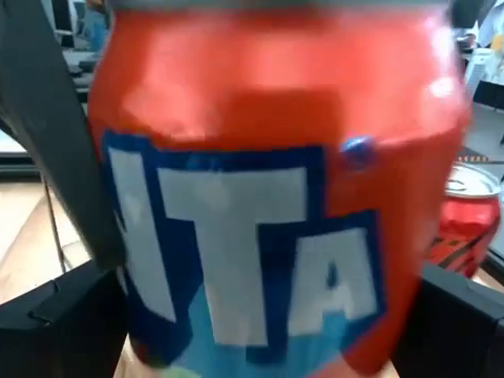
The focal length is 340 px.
Question: Could you work out how far sideways the hand must move to line up with the red can located at x=469, y=209?
[A] right 119 millimeters
[B] left 119 millimeters
Answer: [A] right 119 millimeters

Question: What's the camera's distance to the red can located at x=469, y=209?
[A] 94 millimeters
[B] 174 millimeters
Answer: [B] 174 millimeters

